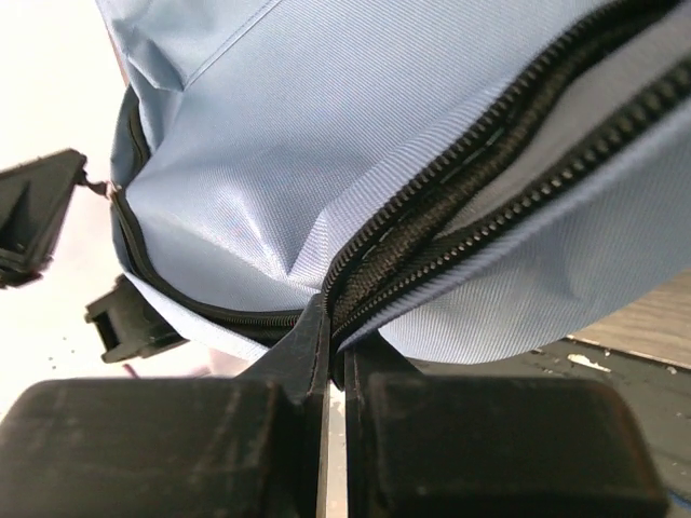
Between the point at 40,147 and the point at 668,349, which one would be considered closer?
the point at 668,349

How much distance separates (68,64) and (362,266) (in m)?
0.708

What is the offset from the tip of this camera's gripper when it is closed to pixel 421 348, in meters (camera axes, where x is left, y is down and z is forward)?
(-0.033, 0.018, 0.022)

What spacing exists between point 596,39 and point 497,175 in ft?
0.126

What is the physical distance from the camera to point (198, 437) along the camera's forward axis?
0.032 meters

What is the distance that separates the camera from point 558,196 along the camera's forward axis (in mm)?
88

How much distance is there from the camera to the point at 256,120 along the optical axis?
24.3 cm

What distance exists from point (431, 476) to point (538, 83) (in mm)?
100

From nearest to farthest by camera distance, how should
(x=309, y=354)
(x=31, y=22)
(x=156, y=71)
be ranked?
1. (x=309, y=354)
2. (x=156, y=71)
3. (x=31, y=22)

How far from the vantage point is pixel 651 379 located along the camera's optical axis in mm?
161

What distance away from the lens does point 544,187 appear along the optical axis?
0.292 ft

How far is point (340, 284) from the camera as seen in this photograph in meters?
0.120

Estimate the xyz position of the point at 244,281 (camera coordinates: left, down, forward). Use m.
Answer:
(0.051, 0.011, 0.209)

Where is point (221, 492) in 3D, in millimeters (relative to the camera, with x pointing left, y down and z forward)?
(10, 19, 35)

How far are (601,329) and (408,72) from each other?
132mm

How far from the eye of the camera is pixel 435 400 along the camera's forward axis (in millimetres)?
34

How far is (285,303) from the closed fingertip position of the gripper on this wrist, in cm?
4.8

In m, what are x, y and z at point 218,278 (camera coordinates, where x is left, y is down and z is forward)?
(0.068, 0.011, 0.225)

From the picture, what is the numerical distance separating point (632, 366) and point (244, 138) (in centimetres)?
22.0

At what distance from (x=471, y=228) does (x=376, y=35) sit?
0.122m

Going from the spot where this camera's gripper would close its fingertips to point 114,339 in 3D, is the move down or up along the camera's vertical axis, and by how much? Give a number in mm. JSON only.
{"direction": "down", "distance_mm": 65}

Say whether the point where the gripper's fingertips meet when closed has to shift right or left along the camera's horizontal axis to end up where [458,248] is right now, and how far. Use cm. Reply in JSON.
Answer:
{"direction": "right", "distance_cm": 2.9}

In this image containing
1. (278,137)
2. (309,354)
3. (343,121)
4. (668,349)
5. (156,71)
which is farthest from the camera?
(156,71)

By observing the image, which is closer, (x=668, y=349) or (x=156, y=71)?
(x=668, y=349)

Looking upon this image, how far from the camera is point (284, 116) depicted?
0.756 ft

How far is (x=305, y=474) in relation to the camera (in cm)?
6.6

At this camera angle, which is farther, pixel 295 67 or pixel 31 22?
pixel 31 22
